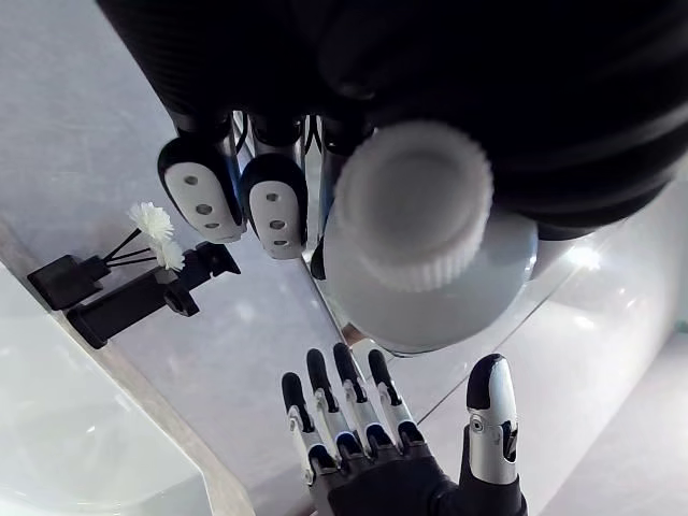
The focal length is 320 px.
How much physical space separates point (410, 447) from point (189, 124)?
213 mm

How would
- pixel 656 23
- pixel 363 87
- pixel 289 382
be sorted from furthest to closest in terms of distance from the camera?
pixel 289 382 > pixel 363 87 > pixel 656 23

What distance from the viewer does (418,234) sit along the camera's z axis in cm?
6.1

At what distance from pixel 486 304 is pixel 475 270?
12mm

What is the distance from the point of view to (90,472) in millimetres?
301

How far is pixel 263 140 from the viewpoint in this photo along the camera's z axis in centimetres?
10.1

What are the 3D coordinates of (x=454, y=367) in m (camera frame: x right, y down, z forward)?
(0.257, 0.252, 0.797)

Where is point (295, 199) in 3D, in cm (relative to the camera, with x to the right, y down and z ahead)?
(-1.8, -2.2, 10.4)

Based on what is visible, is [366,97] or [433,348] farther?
[433,348]

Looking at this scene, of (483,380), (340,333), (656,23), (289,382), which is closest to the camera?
(656,23)

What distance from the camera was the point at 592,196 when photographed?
5.1cm

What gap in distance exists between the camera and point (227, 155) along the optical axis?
98 millimetres

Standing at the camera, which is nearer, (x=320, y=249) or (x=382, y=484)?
(x=320, y=249)

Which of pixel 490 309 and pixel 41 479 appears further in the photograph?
pixel 41 479

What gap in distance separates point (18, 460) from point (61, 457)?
31 mm

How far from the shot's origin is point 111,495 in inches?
12.28

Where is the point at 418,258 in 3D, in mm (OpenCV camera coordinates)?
(13, -2, 64)

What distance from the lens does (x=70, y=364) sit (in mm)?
305

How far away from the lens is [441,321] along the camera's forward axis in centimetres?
8.3

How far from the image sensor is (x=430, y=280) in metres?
0.073

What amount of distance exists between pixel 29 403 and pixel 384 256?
373 mm

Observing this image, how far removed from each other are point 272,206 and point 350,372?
17.9 centimetres

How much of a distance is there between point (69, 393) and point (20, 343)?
62mm
